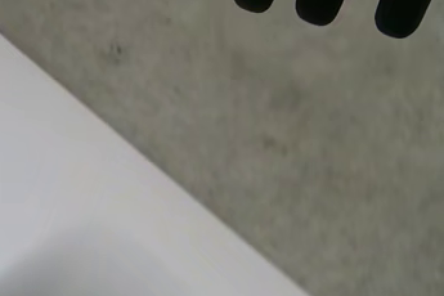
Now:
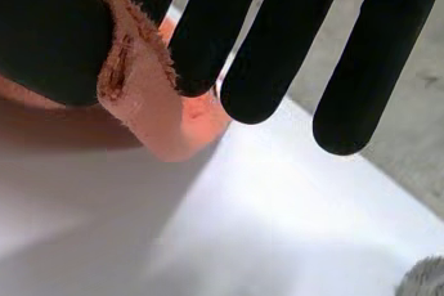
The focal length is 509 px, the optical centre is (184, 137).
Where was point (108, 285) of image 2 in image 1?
out of view
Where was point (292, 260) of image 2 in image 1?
out of view
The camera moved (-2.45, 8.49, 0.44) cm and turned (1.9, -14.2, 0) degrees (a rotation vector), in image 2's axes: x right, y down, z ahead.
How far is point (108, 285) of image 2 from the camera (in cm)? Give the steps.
In image 1: out of view, so can't triangulate
Depth by eye ≈ 17.8 cm
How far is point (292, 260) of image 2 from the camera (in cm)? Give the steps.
In image 1: out of view, so can't triangulate
Depth by eye ≈ 26.8 cm
